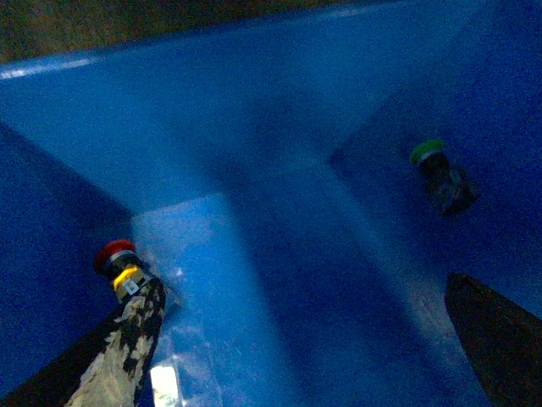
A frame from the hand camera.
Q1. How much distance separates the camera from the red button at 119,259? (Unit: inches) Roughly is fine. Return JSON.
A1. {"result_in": 11}

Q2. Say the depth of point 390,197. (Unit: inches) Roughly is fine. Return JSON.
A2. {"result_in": 14}

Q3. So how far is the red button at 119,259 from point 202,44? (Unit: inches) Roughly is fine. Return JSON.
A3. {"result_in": 7}

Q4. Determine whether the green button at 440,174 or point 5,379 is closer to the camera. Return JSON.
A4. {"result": "point 5,379"}

